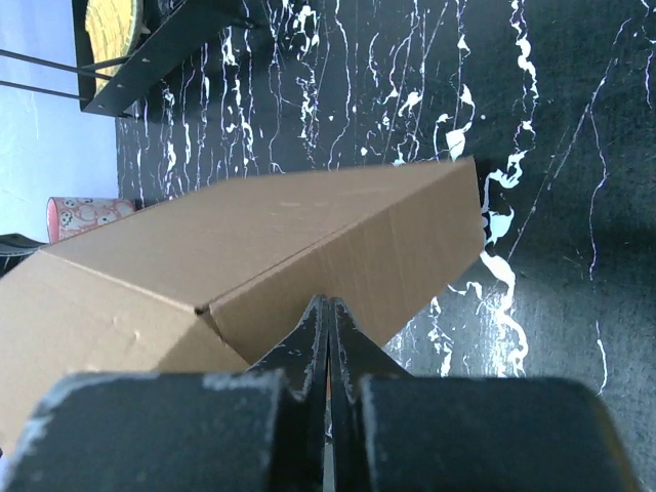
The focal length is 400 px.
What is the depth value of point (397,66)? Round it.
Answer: 0.29 metres
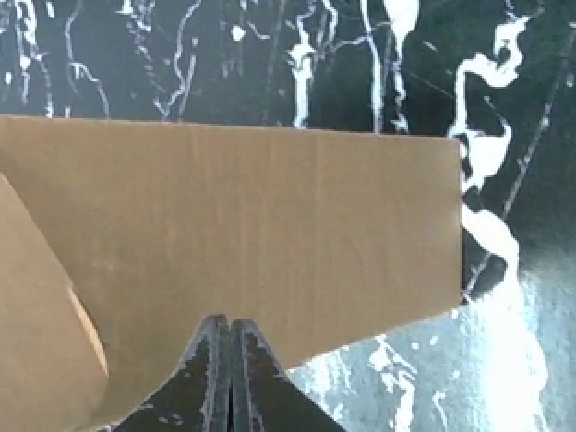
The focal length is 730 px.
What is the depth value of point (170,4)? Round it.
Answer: 0.34 metres
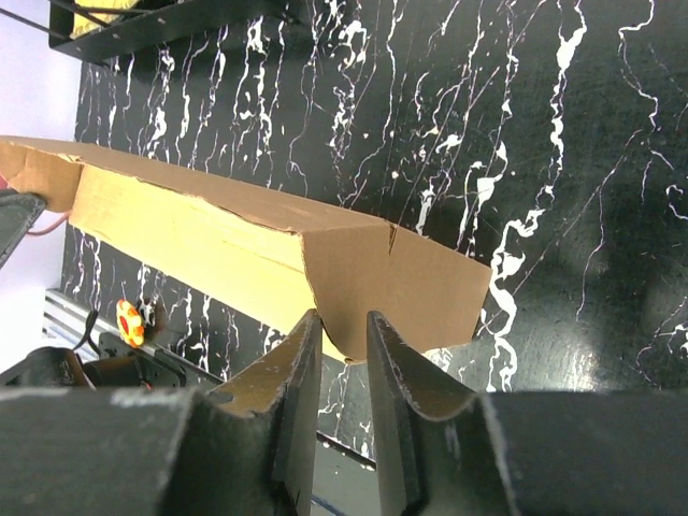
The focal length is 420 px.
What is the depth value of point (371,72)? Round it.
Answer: 0.38 metres
